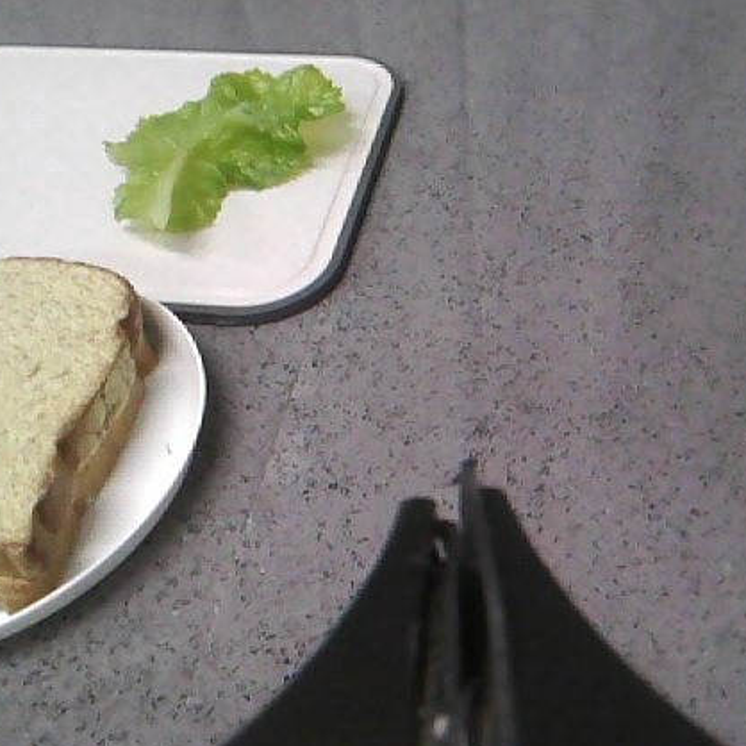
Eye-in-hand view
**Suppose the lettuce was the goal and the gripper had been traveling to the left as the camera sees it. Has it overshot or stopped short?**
stopped short

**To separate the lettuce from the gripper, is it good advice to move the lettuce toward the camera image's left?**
yes

